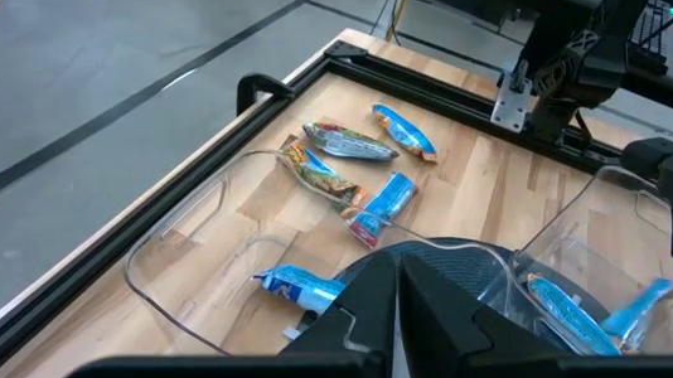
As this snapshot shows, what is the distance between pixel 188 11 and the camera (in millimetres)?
2634

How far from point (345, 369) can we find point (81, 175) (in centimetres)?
180.8

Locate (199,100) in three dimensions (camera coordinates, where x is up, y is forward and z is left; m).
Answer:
(0.426, 2.002, 0.653)

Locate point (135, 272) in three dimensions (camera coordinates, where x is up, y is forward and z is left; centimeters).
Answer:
(-7.8, 38.7, 18.7)

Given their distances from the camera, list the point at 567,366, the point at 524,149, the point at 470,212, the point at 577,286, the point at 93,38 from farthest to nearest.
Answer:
the point at 93,38 > the point at 524,149 > the point at 470,212 > the point at 577,286 > the point at 567,366

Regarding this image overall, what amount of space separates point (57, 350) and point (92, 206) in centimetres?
131.2

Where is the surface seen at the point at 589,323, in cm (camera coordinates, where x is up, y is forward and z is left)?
(-13.0, 37.7, -24.5)

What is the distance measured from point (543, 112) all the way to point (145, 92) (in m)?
1.876

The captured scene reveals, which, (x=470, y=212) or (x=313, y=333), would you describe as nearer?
(x=313, y=333)

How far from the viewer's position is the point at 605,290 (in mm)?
446

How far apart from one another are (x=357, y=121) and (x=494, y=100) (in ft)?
0.902

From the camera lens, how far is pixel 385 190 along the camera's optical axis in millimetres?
485

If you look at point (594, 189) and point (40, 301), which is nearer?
point (40, 301)

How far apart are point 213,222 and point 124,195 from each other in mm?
1261

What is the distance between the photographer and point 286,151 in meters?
0.511

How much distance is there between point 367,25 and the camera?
2857 mm

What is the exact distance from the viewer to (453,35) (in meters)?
2.985

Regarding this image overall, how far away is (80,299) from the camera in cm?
36.2

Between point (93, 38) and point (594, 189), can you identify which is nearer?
point (594, 189)

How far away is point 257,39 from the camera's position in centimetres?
250.1

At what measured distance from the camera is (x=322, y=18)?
2848 millimetres

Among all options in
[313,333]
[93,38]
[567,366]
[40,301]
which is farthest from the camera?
[93,38]

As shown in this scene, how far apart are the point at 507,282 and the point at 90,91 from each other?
2075 mm
